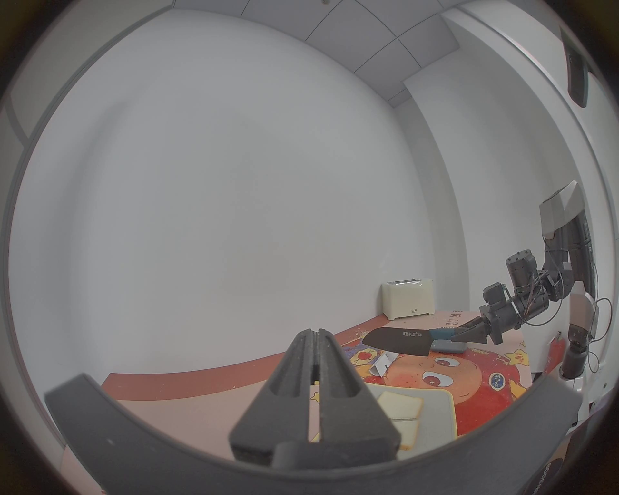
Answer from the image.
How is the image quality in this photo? The scene is evenly lit and fairly clear, with strong fisheye distortion and dark corners.
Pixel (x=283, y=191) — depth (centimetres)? 55.6
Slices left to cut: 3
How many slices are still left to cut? 3 slices
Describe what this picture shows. A wide-angle view past a dark gripper shows a table with a colourful cartoon covering, a pale board holding flat pale slices, a robot arm with a dark-bladed knife, and a white appliance near a plain wall.
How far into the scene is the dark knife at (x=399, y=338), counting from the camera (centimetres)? 32.3
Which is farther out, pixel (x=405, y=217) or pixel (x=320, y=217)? pixel (x=405, y=217)
